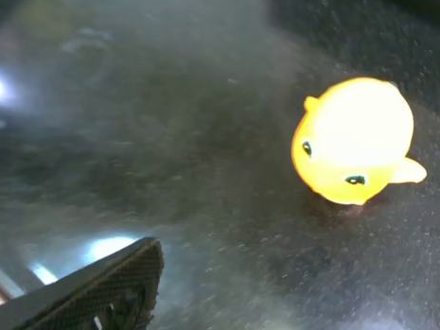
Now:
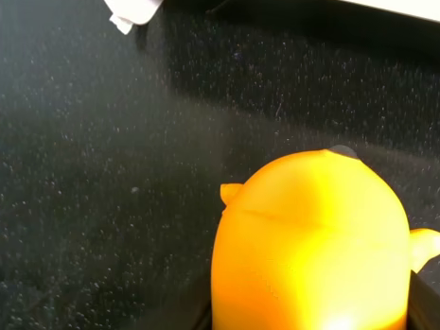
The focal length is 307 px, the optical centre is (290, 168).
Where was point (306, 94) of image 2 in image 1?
[368, 42]
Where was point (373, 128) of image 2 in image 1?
[411, 79]
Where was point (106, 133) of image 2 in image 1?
[219, 38]
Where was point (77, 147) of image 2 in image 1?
[198, 42]
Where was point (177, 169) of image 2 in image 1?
[261, 74]
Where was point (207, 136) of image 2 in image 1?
[287, 56]
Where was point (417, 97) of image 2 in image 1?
out of view
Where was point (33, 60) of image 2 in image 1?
out of view
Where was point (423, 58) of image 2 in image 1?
out of view
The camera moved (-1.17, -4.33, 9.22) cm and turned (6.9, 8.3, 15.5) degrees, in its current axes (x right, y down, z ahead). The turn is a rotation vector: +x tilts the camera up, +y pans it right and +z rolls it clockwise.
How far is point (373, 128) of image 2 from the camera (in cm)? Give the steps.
In image 1: (411, 79)
Lens distortion: small
Corrected for the turn = (411, 79) rotated by (-6.9, -8.3, -15.5) degrees = (339, 99)
Shift in x = 339 - 373 = -34 px
Pixels from centre = 339 - 290 = 49 px
Depth = (focal length * move right - pixels from centre * move ahead) / shift = (307 * (-1.17) - 49 * 9.22) / (-34) = (-359.19 - 451.78) / (-34) = -810.97 / (-34) = 23.9 cm
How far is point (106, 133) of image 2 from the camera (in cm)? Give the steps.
In image 1: (219, 38)
Lens distortion: small
Corrected for the turn = (219, 38) rotated by (-6.9, -8.3, -15.5) degrees = (146, 103)
Shift in x = 146 - 106 = 40 px
Pixels from centre = 146 - 290 = -144 px
Depth = (focal length * move right - pixels from centre * move ahead) / shift = (307 * (-1.17) - (-144) * 9.22) / 40 = (-359.19 - (-1327.68)) / 40 = 968.49 / 40 = 24.2 cm
